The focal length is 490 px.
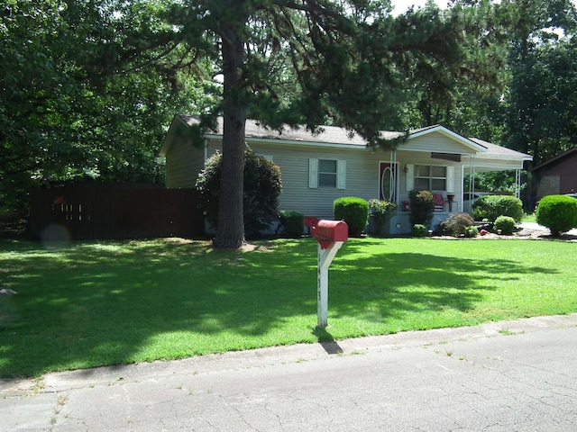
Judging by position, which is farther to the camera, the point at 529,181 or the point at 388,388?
the point at 529,181

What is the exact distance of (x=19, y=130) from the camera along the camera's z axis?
9.09m

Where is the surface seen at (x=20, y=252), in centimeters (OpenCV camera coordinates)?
(-734, 100, 1330)

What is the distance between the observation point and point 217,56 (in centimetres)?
1215

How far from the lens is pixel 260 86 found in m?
12.5

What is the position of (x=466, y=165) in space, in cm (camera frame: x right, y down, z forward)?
(893, -256, 2436)

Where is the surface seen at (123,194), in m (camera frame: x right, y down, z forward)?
(-5.91, -0.76, 17.34)

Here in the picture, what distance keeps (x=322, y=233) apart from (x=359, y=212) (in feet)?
41.2

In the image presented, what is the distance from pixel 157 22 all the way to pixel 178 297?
38.1 feet

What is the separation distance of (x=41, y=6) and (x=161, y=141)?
1198 cm

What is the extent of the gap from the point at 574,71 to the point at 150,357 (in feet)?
137

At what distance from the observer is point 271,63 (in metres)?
17.3

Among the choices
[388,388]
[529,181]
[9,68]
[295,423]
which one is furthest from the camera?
[529,181]

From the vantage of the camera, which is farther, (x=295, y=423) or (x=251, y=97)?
(x=251, y=97)

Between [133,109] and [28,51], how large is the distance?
9369mm

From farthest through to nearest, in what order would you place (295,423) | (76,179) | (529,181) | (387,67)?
1. (529,181)
2. (76,179)
3. (387,67)
4. (295,423)

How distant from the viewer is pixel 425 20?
42.1 feet

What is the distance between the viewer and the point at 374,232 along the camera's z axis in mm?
20188

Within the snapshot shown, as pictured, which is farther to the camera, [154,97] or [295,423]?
[154,97]

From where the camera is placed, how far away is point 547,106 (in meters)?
38.8

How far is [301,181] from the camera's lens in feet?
66.4

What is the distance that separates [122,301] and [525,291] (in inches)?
265

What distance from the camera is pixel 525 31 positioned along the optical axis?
44.9ft
